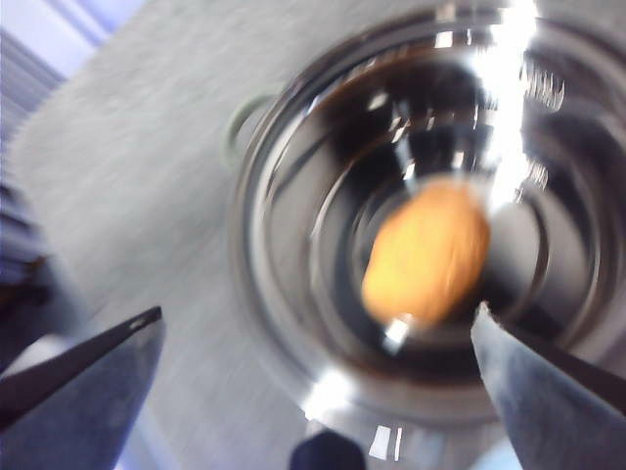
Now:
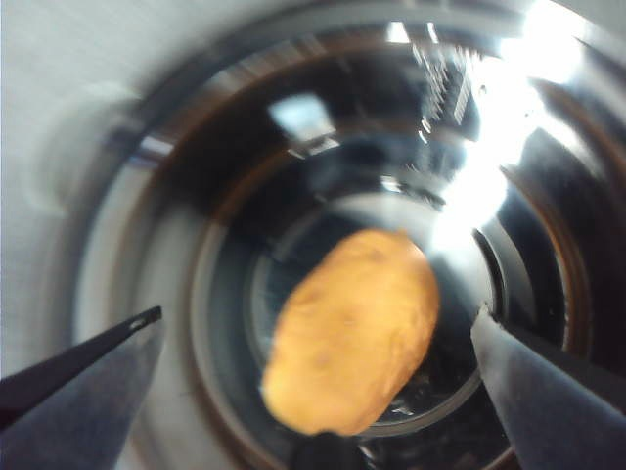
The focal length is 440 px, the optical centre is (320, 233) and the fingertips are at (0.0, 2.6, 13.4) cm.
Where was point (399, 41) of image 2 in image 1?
[444, 47]
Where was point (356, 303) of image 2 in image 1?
[427, 230]
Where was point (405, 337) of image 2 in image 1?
[461, 250]
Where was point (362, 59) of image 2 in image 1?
[424, 63]
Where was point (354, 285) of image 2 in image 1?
[426, 221]
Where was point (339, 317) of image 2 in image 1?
[415, 239]
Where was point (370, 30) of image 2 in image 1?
[424, 41]
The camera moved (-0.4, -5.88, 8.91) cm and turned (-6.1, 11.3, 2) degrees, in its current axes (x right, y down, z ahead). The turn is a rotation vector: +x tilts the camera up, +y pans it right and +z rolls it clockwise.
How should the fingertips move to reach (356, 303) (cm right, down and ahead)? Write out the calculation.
Same point in image 1: (427, 230)
Lens distortion: small
Corrected for the turn = (427, 230) rotated by (6.1, -11.3, -2) degrees = (338, 181)
Parallax in y = 181 - 303 = -122 px
Pixels from centre = 181 - 233 = -52 px
Depth = (focal length * move down - pixels from centre * move ahead) / parallax = (440 * (-5.88) - (-52) * 8.91) / (-122) = (-2587.2 - (-463.32)) / (-122) = -2123.88 / (-122) = 17.4 cm
Right of the camera = (x - centre x) * depth / focal length = (356 - 320) * 17.4 / 440 = 1.4 cm
Down from the camera = (y - centre y) * depth / focal length = (303 - 233) * 17.4 / 440 = 2.8 cm
From the fingertips = (right, down, depth) - fingertips = (1.4, 2.8, 17.4) - (0.0, 2.6, 13.4) = (1.4, 0.2, 4.0) cm
Between the fingers? no
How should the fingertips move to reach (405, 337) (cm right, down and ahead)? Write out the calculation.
Same point in image 1: (461, 250)
Lens distortion: small
Corrected for the turn = (461, 250) rotated by (6.1, -11.3, -2) degrees = (370, 200)
Parallax in y = 200 - 337 = -137 px
Pixels from centre = 200 - 233 = -33 px
Depth = (focal length * move down - pixels from centre * move ahead) / parallax = (440 * (-5.88) - (-33) * 8.91) / (-137) = (-2587.2 - (-294.03)) / (-137) = -2293.17 / (-137) = 16.7 cm
Right of the camera = (x - centre x) * depth / focal length = (405 - 320) * 16.7 / 440 = 3.2 cm
Down from the camera = (y - centre y) * depth / focal length = (337 - 233) * 16.7 / 440 = 3.9 cm
From the fingertips = (right, down, depth) - fingertips = (3.2, 3.9, 16.7) - (0.0, 2.6, 13.4) = (3.2, 1.3, 3.3) cm
Between the fingers? no
